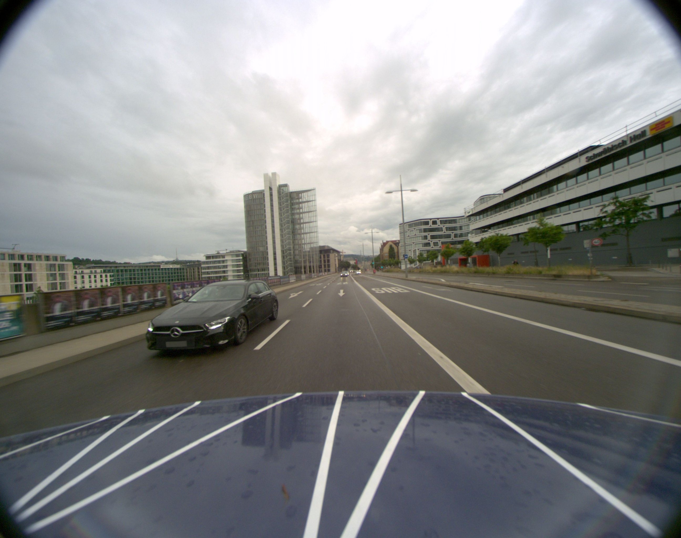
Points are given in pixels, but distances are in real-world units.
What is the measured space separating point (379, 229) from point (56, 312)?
69243mm

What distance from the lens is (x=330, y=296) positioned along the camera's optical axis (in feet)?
51.0

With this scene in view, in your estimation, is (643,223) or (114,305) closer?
(114,305)

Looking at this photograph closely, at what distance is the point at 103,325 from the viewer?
6.71 meters

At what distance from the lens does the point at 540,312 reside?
746cm

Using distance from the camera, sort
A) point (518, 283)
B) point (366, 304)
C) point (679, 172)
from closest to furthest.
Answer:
point (366, 304), point (518, 283), point (679, 172)

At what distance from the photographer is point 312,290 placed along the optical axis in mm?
20914

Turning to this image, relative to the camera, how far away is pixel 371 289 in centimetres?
1623

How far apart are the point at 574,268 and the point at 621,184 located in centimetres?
2588

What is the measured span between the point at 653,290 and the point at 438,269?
40420 mm

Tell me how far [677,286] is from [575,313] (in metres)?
12.2

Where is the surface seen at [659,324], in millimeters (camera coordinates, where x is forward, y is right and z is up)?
(5764, 7655, -1266)

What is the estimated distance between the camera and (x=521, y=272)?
26953 mm

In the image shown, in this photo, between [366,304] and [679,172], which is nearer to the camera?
[366,304]

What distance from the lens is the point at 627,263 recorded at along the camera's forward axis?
3127 centimetres

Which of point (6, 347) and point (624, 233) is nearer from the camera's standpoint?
point (6, 347)

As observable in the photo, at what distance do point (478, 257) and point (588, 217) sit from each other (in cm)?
2759

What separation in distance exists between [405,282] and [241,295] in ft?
56.4

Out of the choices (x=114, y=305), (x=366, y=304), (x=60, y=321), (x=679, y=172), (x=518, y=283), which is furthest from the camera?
(x=679, y=172)

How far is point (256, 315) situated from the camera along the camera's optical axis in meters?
6.32

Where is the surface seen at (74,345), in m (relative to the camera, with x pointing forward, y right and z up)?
(5.75, -6.43, -1.78)

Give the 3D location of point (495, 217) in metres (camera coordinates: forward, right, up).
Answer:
(60.62, 38.98, 13.78)

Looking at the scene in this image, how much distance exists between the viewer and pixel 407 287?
1724cm
